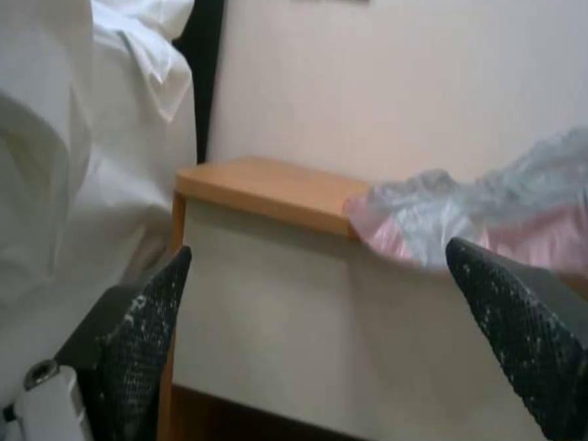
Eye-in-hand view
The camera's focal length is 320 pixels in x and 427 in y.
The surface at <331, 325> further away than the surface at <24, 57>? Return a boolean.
true
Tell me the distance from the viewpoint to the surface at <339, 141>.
Maybe 59.3 centimetres.
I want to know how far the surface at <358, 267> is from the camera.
I'd estimate 29.8 centimetres.
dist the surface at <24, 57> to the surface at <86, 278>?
I'd say 20.8 centimetres.
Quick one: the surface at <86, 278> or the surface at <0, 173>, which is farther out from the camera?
The surface at <86, 278> is further away.
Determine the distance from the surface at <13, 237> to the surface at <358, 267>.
~24.4 centimetres
